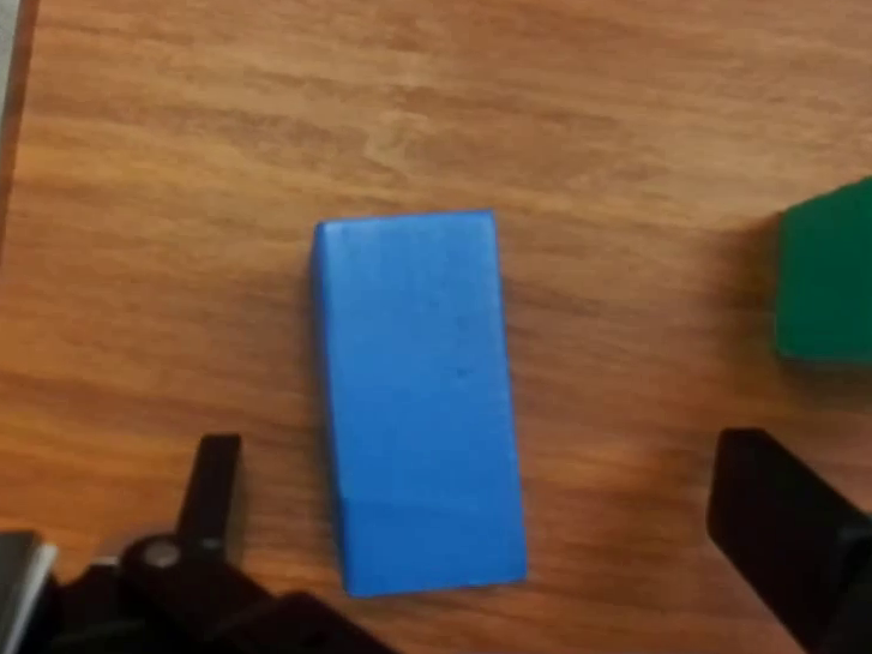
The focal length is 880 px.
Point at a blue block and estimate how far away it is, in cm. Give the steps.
Pixel: (407, 269)
Edge pixels: (399, 218), (436, 588)
Size in the image = √((436 - 399)² + (588 - 218)²) = 372 px
Real size ≈ 6.0 cm
Depth = focal length · real size / size in the image = 880 · 6.0 / 372 = 14.2 cm
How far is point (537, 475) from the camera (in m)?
0.176
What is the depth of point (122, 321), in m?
0.173
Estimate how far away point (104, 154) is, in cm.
17.4
